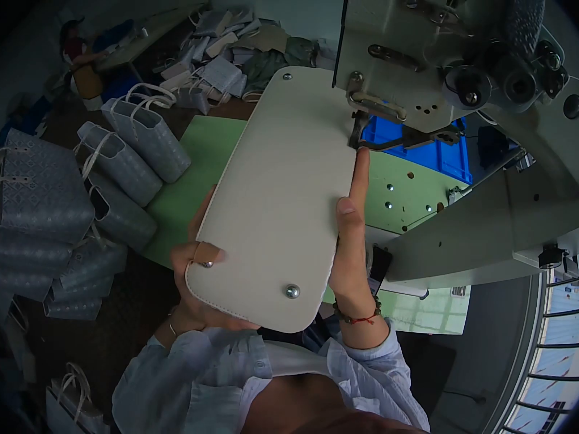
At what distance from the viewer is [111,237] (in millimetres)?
519

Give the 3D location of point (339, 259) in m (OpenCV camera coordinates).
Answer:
(0.042, 0.036, 0.183)

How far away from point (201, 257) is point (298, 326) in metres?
0.10

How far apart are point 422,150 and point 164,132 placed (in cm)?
91.6

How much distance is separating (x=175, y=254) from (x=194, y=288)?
0.115 feet

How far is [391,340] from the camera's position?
290mm

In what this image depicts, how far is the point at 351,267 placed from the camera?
184 mm

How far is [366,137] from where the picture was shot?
0.733ft

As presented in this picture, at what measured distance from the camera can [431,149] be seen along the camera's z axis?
757mm

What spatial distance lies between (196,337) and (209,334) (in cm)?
2.8

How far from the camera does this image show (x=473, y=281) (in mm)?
566

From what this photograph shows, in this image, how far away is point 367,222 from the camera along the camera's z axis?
2.190ft

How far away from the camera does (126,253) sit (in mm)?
581

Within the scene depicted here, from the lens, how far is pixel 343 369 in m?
0.24

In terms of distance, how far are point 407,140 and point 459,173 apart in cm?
83.3

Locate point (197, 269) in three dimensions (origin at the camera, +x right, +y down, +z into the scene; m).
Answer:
(-0.082, 0.047, 0.183)

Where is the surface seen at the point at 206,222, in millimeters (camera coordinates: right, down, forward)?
(-76, 5, 196)
